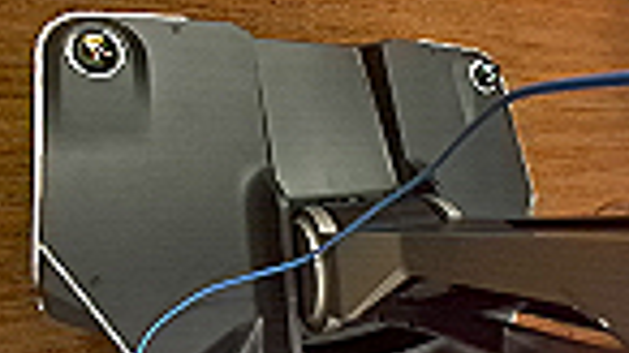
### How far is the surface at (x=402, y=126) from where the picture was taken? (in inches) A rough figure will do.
22 inches

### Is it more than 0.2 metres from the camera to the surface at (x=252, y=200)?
yes

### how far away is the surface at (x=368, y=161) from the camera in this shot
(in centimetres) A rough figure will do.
54 centimetres

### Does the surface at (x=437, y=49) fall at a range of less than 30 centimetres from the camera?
no

